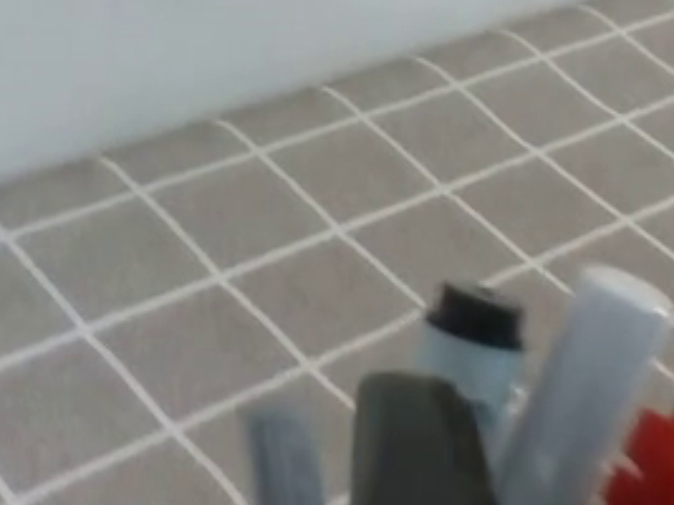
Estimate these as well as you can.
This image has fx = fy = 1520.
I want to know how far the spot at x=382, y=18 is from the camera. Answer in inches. 20.7
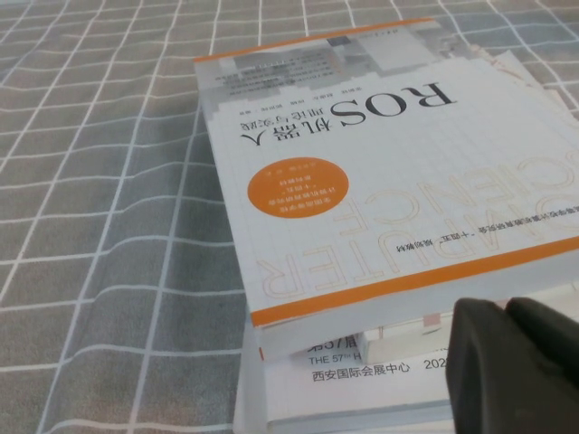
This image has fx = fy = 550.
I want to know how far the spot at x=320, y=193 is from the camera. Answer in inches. 10.2
